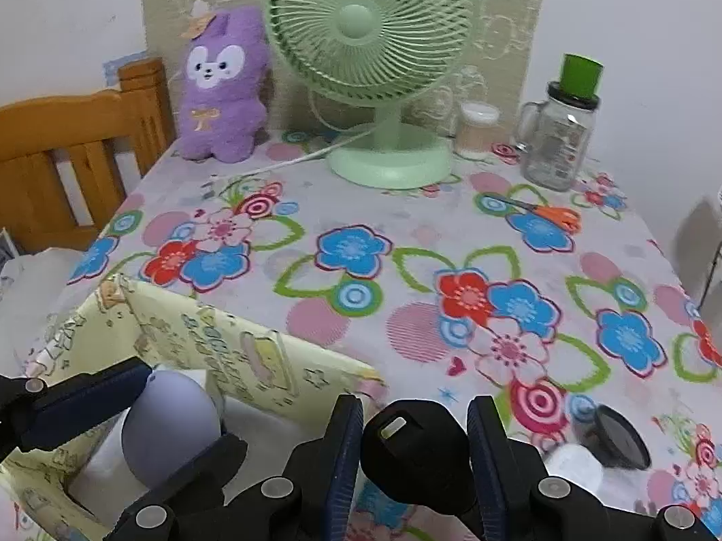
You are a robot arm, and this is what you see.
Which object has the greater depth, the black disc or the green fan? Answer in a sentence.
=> Between the black disc and the green fan, the one lying at greater depth is the green fan.
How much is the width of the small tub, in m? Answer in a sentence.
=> The small tub has a width of 0.060 metres.
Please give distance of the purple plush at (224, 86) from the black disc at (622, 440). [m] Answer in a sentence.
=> The actual distance between the purple plush and the black disc is close to 0.591 metres.
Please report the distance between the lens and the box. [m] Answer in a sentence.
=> The box appears at a camera distance of 0.219 metres.
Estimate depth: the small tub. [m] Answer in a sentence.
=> The small tub sits 0.557 metres from the camera.
